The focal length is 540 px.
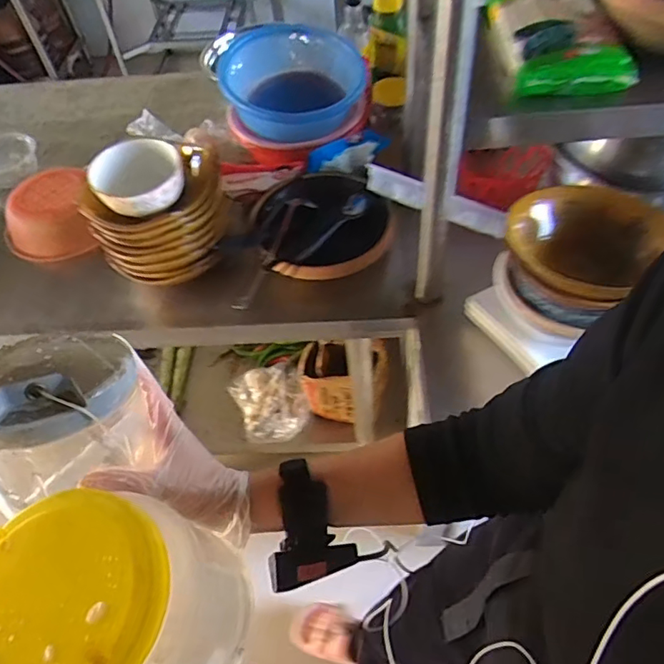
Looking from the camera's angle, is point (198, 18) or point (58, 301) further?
point (198, 18)

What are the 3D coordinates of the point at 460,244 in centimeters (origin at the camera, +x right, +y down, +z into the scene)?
(18.8, -12.8, 79.3)

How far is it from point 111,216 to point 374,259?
1.292 ft

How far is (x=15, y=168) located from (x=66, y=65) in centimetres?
170.7

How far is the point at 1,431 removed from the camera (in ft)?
1.113

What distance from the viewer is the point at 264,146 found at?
961 mm

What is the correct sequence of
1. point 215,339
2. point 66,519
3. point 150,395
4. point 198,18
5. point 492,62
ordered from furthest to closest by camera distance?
1. point 198,18
2. point 215,339
3. point 492,62
4. point 150,395
5. point 66,519

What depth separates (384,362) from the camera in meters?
1.217

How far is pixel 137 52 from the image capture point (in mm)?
2242

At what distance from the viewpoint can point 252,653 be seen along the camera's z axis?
3.658 feet

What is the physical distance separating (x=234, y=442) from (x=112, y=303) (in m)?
0.575

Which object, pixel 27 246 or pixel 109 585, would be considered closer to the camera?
pixel 109 585

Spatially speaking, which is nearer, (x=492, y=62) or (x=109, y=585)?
(x=109, y=585)

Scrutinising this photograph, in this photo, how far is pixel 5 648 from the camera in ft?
0.912

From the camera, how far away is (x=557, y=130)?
2.032ft

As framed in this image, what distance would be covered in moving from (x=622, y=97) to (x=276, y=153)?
55.7 centimetres

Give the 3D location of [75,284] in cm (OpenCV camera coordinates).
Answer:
(-44.5, -8.2, 93.8)

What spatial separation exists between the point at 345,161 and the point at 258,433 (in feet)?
2.334

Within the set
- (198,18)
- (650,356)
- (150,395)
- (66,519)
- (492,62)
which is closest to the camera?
(650,356)

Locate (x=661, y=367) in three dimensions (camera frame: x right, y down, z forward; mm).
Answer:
(158, 17, 261)

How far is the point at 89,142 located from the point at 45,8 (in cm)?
164.3

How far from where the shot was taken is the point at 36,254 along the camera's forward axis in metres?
0.935

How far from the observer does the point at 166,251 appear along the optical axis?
2.648 ft
